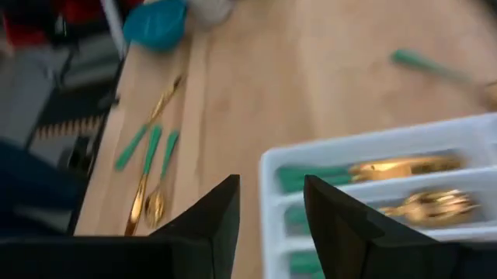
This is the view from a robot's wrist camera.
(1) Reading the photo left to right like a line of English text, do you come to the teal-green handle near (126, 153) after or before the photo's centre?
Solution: before
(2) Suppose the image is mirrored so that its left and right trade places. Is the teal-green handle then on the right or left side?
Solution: right
